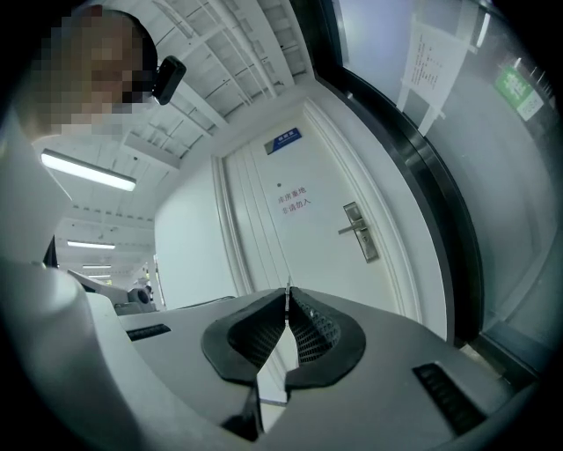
1. Roughly how far is the lock plate @ x=360, y=232 from the surface at x=337, y=119 in the actual scene?
788 mm
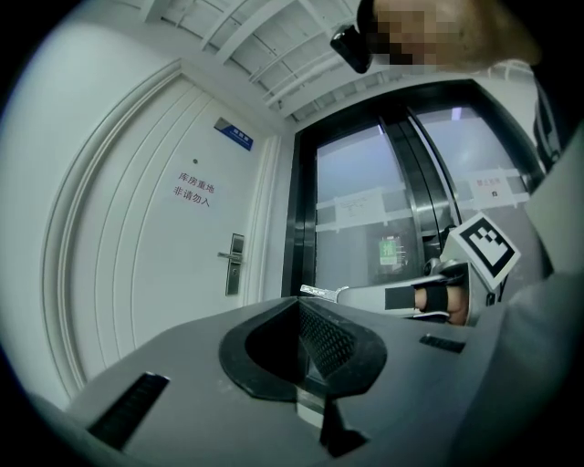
2. Roughly how far is the surface at x=186, y=164 from the lock plate @ x=235, y=264 in the actual scene?
574 mm
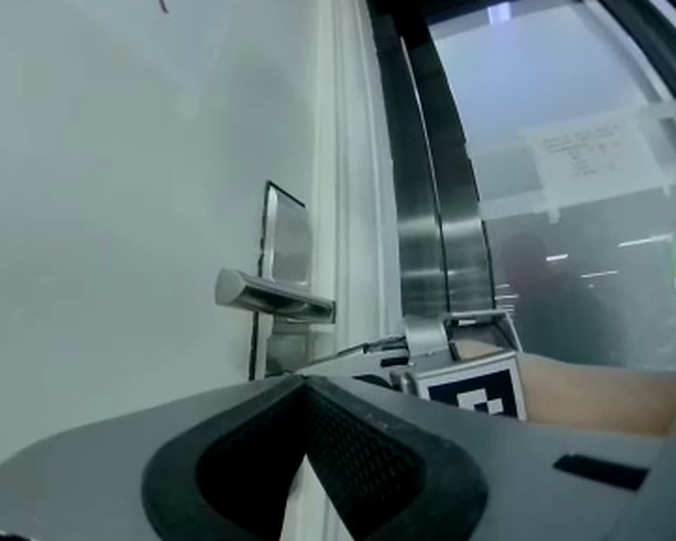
3. Roughly how far is the surface at x=203, y=287 from the surface at x=195, y=92 in the actual scene?
168 mm
